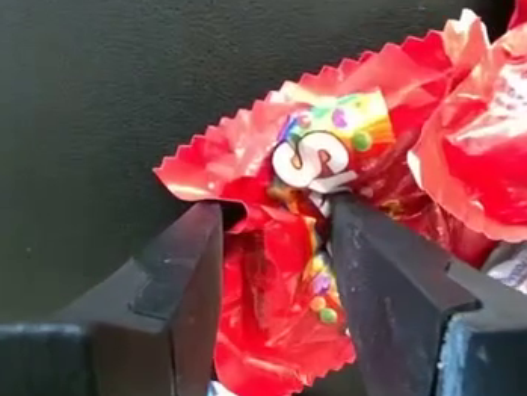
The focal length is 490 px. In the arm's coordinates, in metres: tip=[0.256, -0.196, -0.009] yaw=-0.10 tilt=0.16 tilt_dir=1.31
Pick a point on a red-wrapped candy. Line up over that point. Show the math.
Red-wrapped candy: pixel (274, 257)
Spot straight below the gripper: (285, 215)
Error right in the image: about -0.004 m
Error up in the image: about -0.004 m
Image right, in the arm's axes = (cos(yaw), sin(yaw)) = (cos(-0.10), sin(-0.10)) = (0.995, -0.100)
Image up, in the arm's axes = (-sin(yaw), cos(yaw)) = (0.100, 0.995)
Move = error right * image right + error up * image up = -0.004 * (0.995, -0.100) + (-0.004) * (0.100, 0.995) = (-0.004, -0.004) m
Goal = tip + move = (0.256, -0.196) + (-0.004, -0.004) = (0.252, -0.200) m
Length of the move = sqrt((-0.004)^2 + (-0.004)^2) = 0.006 m
Lined up to begin with (within 0.02 m)? 0.006 < 0.02, so yes
